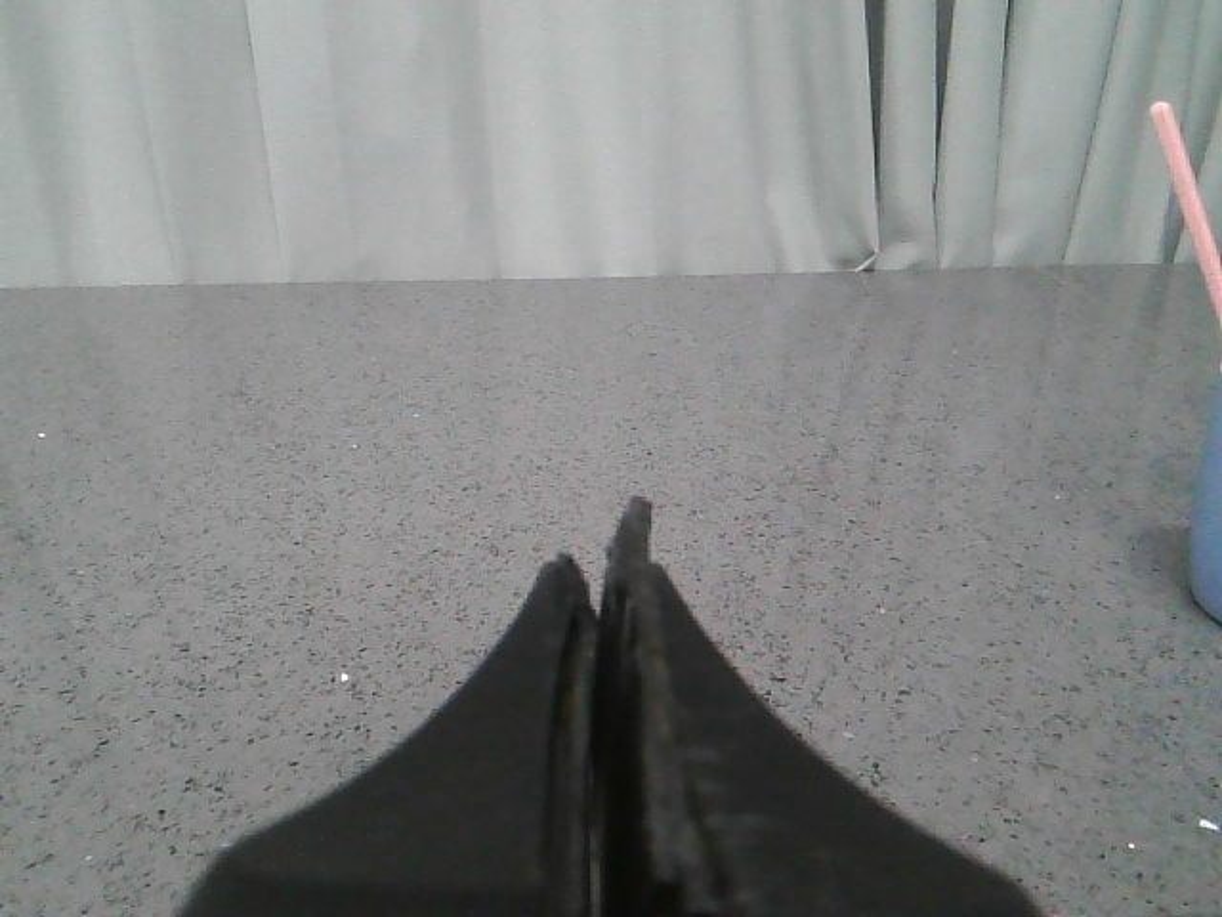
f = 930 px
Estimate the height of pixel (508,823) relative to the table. Relative to the table, the height of pixel (508,823) is 20.7 centimeters.
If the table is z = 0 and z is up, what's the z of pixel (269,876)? Pixel (269,876) is 21.1 centimeters above the table.
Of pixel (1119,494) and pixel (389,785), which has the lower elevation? The one that's lower is pixel (1119,494).
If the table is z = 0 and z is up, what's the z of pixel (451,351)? Pixel (451,351) is 0.0 centimeters above the table.
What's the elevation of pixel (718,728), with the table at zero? Measured up from the table, pixel (718,728) is at 20.1 centimeters.
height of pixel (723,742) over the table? Relative to the table, the height of pixel (723,742) is 20.1 centimeters.
